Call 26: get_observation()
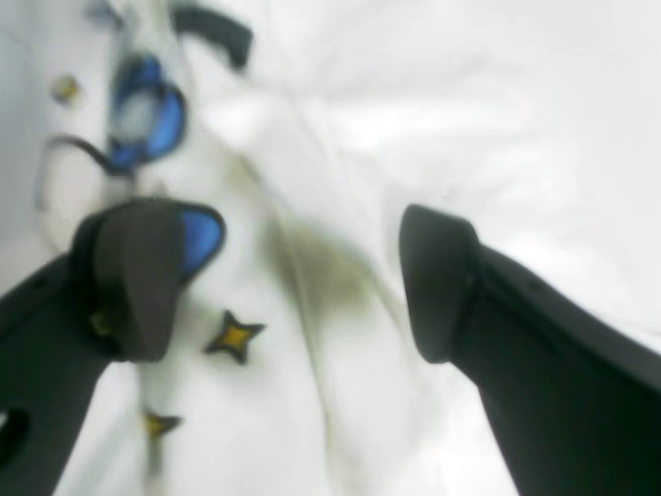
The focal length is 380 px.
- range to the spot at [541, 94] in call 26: 9.8 inches.
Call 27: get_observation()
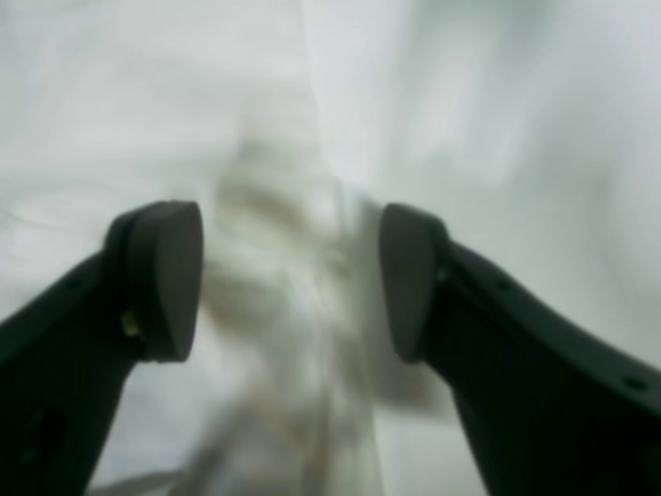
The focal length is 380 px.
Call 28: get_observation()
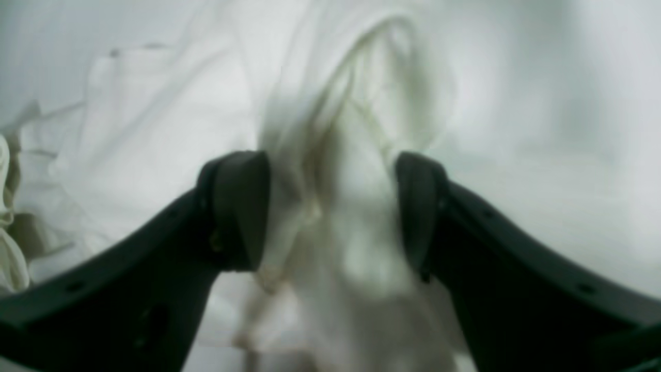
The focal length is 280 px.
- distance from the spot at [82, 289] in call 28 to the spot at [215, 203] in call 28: 1.3 inches.
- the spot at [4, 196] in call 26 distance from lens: 6.4 inches.
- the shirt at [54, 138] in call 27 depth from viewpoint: 6.5 inches.
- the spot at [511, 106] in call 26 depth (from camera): 9.5 inches.
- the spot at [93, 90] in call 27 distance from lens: 6.6 inches.
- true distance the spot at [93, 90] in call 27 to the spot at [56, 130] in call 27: 1.0 inches.
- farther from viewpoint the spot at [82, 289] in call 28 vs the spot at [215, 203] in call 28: The spot at [215, 203] in call 28.
